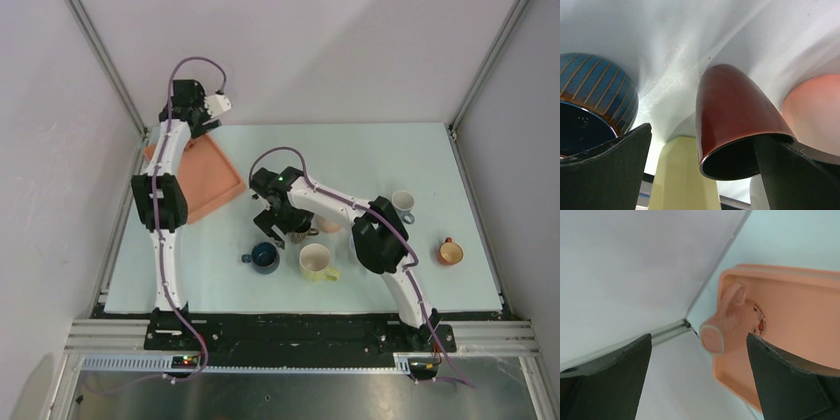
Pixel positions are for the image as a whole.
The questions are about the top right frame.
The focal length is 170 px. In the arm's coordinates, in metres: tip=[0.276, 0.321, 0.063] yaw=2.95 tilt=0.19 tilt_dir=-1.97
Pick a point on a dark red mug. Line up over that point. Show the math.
Dark red mug: at (735, 109)
Spot straight below the gripper: (700, 125)
Error right in the picture ~ 0.021 m
Error up in the picture ~ 0.039 m
Picture right, in the arm's axes = (cos(yaw), sin(yaw)) = (cos(2.95), sin(2.95)) = (-0.982, 0.190)
Picture up, in the arm's axes = (-sin(yaw), cos(yaw)) = (-0.190, -0.982)
Move = error right * picture right + error up * picture up = 0.021 * (-0.982, 0.190) + 0.039 * (-0.190, -0.982) = (-0.028, -0.034) m
Goal = tip + move = (0.276, 0.321) + (-0.028, -0.034) = (0.248, 0.287) m
Length of the move = sqrt((-0.028)**2 + (-0.034)**2) = 0.044 m
Lined up to begin with (within 0.02 m)? 0.044 >= 0.02, so no
